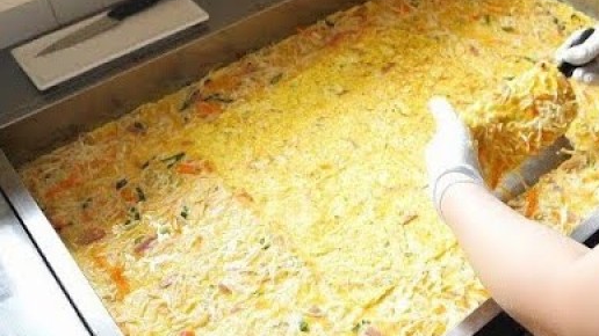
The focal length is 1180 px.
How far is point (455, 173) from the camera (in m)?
1.71
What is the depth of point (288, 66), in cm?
205.8
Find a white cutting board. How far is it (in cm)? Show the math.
Location: (106, 42)
Edges: (24, 70), (201, 9)
Apparent size = √((201 - 24)² + (70 - 9)²) = 187 px
Physical size ≈ 31.2 cm
Distance from the camera = focal length · physical size / apparent size = 1180 · 31.2 / 187 = 196.9 cm
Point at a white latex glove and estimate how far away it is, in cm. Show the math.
Location: (449, 153)
Edges: (445, 99), (445, 220)
Apparent size = 220 - 99 = 121 px
Physical size ≈ 18.0 cm
Distance from the camera = focal length · physical size / apparent size = 1180 · 18.0 / 121 = 175.5 cm
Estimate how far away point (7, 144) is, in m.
1.86
